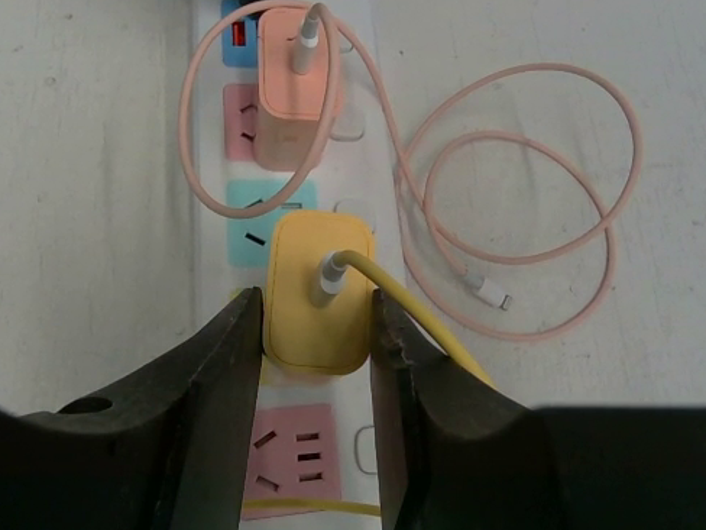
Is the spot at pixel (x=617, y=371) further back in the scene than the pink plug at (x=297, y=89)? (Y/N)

Y.

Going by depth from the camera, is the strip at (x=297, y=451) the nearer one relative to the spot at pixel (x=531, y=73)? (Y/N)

Y.

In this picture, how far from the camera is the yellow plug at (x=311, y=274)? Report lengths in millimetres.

Approx. 141 mm.

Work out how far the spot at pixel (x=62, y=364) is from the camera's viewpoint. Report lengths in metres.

Approx. 0.209 m.

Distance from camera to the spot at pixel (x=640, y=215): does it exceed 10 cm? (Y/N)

Y.

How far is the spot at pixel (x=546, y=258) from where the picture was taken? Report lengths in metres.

Approx. 0.262 m.

